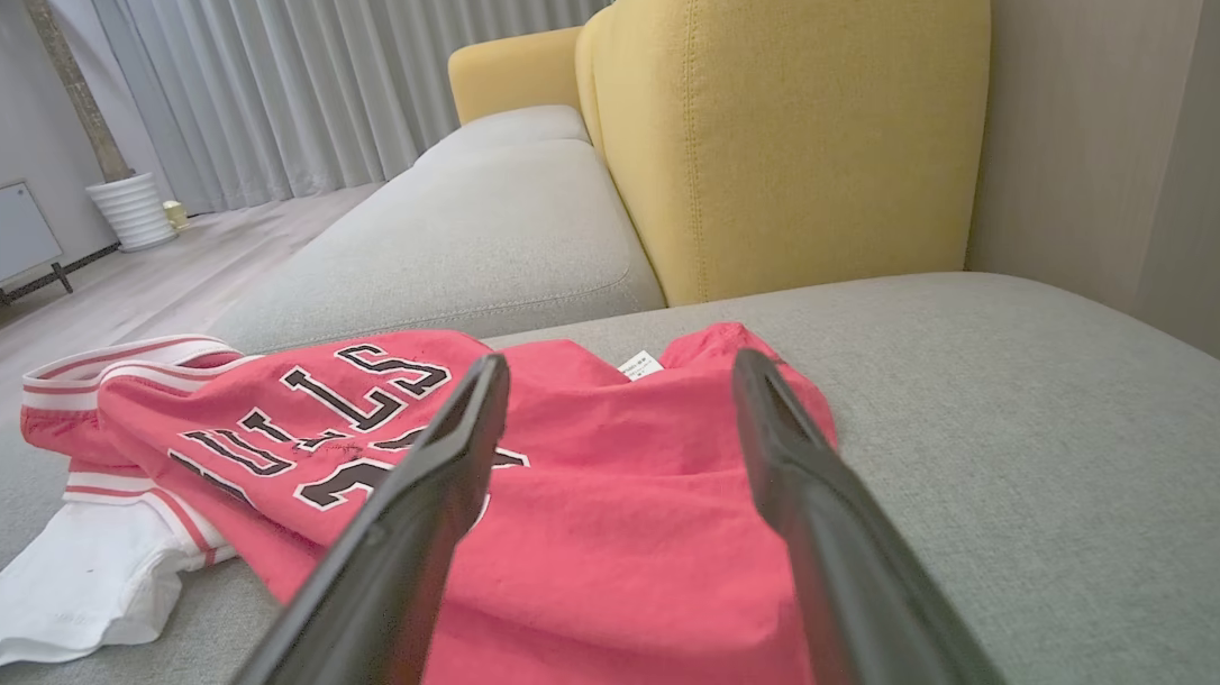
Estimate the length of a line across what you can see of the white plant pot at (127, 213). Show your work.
Physical size ≈ 27.0 cm
Edges: (109, 222), (159, 200)
Size in the image = √((159 − 109)² + (222 − 200)²) = 55 px
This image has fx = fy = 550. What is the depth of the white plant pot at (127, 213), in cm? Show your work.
Depth = focal length × physical size / size in the image = 550 × 27.0 / 55 = 270.0 cm
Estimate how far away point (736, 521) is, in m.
0.209
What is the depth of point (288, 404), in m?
0.295
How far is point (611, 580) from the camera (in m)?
0.194
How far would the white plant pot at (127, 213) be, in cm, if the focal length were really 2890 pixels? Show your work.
Depth = focal length × physical size / size in the image = 2890 × 27.0 / 55 = 1418.7 cm
